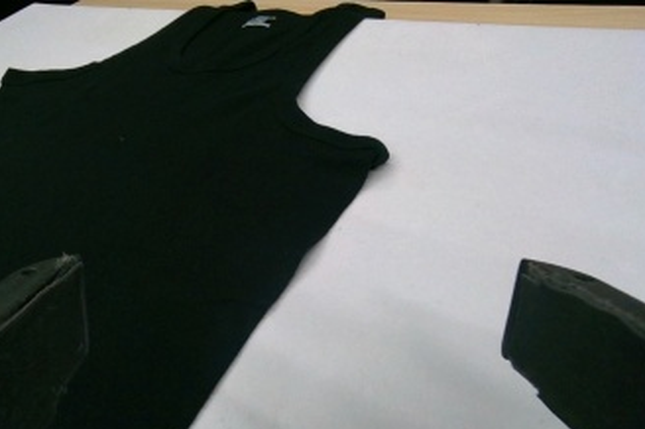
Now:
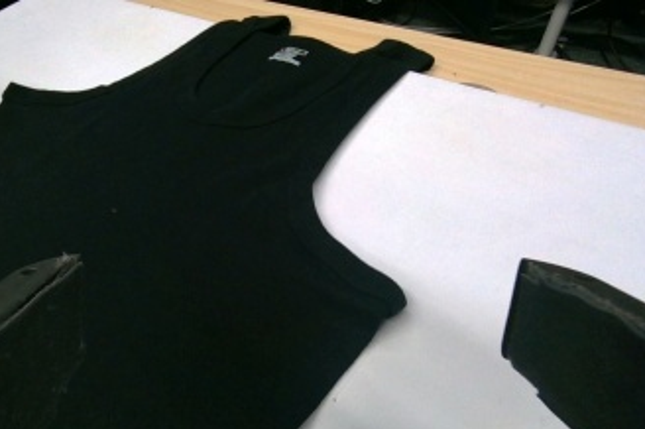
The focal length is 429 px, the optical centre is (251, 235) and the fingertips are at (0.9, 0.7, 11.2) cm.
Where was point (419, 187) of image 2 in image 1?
[387, 86]
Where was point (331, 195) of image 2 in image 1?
[313, 102]
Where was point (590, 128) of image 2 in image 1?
[522, 32]
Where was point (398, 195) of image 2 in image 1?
[370, 93]
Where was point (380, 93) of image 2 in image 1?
[343, 35]
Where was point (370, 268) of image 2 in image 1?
[354, 136]
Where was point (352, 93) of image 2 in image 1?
[319, 36]
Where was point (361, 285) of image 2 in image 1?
[346, 145]
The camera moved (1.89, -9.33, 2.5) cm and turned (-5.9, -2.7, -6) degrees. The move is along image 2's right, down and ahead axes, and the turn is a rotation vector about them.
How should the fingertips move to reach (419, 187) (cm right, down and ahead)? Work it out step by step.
In image 1: (387, 86)
Lens distortion: small
With the camera's turn undone = (387, 86) rotated by (5.9, 2.7, 6) degrees = (434, 49)
Shift in y = 49 - 187 = -138 px
Pixels from centre = 49 - 235 = -186 px
Depth = (focal length * move down - pixels from centre * move ahead) / shift = (429 * (-9.33) - (-186) * 2.5) / (-138) = (-4002.57 - (-465)) / (-138) = -3537.57 / (-138) = 25.6 cm
Right of the camera = (x - centre x) * depth / focal length = (419 - 251) * 25.6 / 429 = 10.0 cm
Down from the camera = (y - centre y) * depth / focal length = (187 - 235) * 25.6 / 429 = -2.9 cm
Offset = (right, down, depth) - fingertips = (10.0, -2.9, 25.6) - (0.9, 0.7, 11.2) = (9.1, -3.6, 14.4) cm
Between the fingers? no
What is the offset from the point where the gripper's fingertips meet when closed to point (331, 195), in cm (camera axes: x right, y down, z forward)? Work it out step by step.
In image 1: (313, 102)
Lens distortion: small
With the camera's turn undone = (313, 102) rotated by (5.9, 2.7, 6) degrees = (353, 59)
Shift in y = 59 - 195 = -136 px
Pixels from centre = 59 - 235 = -176 px
Depth = (focal length * move down - pixels from centre * move ahead) / shift = (429 * (-9.33) - (-176) * 2.5) / (-136) = (-4002.57 - (-440)) / (-136) = -3562.57 / (-136) = 26.2 cm
Right of the camera = (x - centre x) * depth / focal length = (331 - 251) * 26.2 / 429 = 4.9 cm
Down from the camera = (y - centre y) * depth / focal length = (195 - 235) * 26.2 / 429 = -2.4 cm
Offset = (right, down, depth) - fingertips = (4.9, -2.4, 26.2) - (0.9, 0.7, 11.2) = (4.0, -3.1, 15.0) cm
Between the fingers? no
